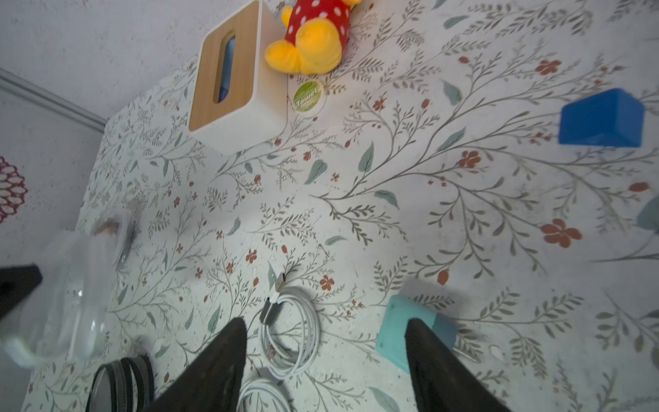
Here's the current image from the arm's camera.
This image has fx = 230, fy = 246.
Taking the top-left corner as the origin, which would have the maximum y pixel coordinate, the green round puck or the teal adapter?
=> the teal adapter
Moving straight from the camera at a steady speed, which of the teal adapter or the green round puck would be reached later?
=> the green round puck
